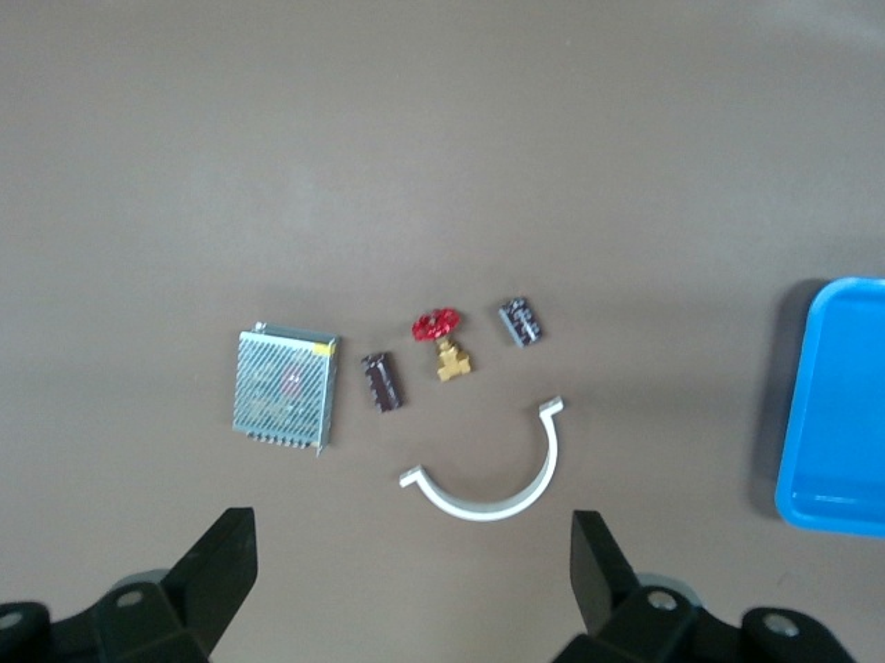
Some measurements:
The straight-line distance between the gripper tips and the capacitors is 16.5 in.
